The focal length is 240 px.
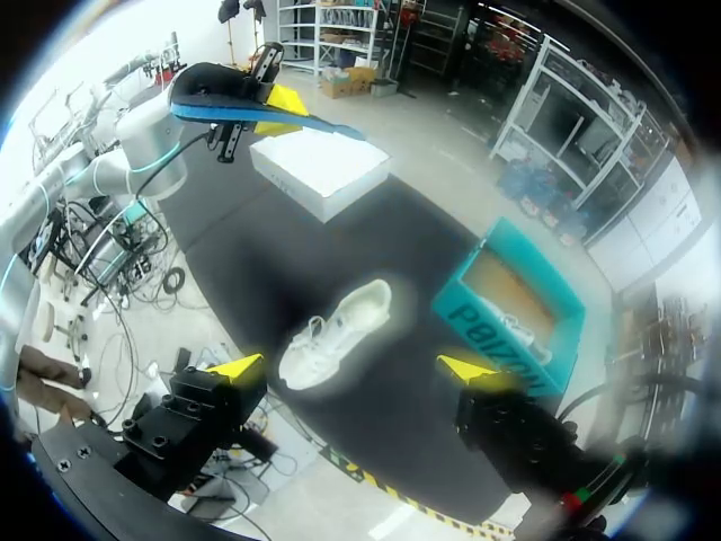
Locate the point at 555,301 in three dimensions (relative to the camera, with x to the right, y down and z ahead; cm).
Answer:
(62.0, 8.6, 52.6)

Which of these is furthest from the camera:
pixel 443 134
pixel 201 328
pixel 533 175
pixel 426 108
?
pixel 426 108

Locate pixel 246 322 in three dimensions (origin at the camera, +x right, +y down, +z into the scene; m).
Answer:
(-0.253, 0.118, 0.517)

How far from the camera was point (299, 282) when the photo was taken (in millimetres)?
573

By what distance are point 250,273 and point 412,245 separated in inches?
17.46

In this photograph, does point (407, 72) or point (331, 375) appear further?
point (407, 72)

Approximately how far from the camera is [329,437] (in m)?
0.42

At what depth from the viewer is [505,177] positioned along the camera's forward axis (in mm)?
1830

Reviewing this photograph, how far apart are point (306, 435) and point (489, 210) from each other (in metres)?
2.21

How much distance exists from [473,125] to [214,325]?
150.68 inches

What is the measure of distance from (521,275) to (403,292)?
0.39 meters

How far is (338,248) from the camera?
62.5cm

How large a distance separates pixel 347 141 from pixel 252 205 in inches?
14.48

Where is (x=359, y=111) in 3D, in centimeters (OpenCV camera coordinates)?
(8.5, -202.8, 248.1)

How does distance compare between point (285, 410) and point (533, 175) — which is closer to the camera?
point (285, 410)

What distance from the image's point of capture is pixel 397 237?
2.155 ft

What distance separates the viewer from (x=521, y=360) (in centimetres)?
40.2

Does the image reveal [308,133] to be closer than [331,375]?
No

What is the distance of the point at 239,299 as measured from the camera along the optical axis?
1.776 feet

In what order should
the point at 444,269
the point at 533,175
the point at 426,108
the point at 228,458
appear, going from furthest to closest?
the point at 426,108 > the point at 533,175 > the point at 228,458 > the point at 444,269

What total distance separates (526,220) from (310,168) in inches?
88.56

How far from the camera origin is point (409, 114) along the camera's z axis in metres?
2.55

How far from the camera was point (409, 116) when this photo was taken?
8.254 ft
